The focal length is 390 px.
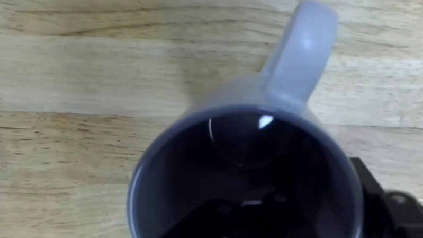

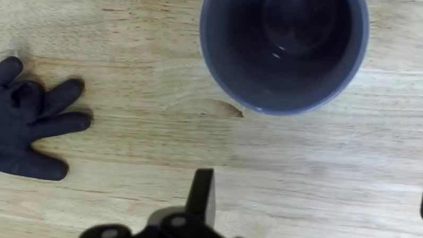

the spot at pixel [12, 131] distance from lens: 40.9cm
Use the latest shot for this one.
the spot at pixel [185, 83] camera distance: 35.5cm
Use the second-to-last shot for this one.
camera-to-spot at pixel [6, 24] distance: 26.1cm
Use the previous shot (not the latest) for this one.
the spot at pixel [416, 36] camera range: 22.9cm
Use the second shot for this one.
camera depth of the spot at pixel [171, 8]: 33.6cm
